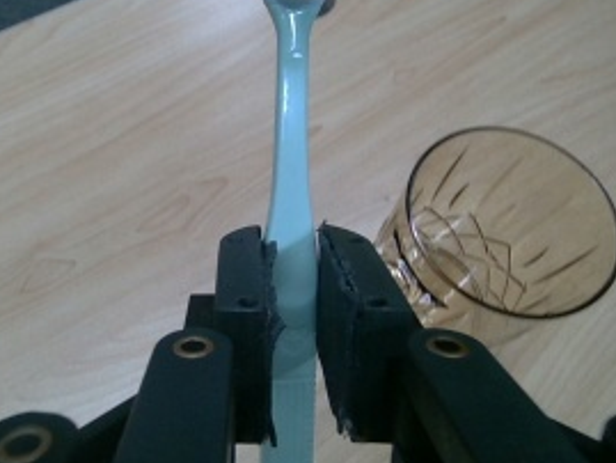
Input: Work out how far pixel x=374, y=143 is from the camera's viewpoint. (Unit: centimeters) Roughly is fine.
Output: 33
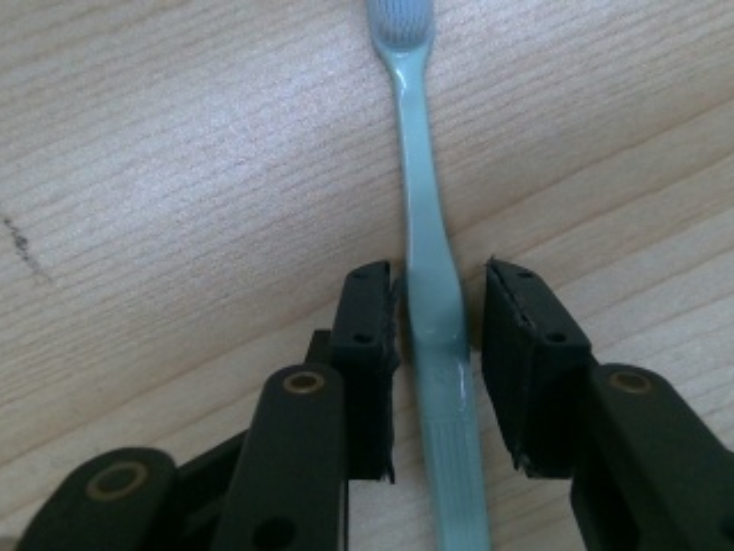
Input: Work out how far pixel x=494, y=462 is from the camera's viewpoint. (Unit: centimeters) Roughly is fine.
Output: 12
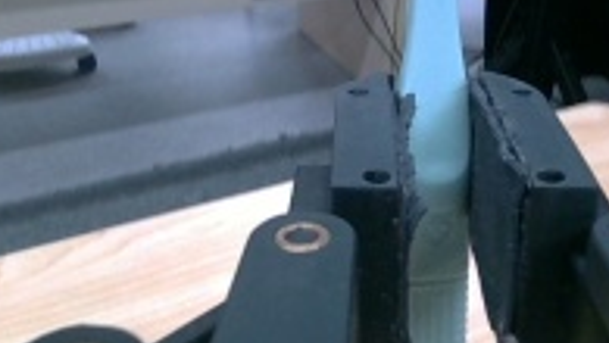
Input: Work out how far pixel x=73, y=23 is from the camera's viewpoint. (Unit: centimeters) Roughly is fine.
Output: 150
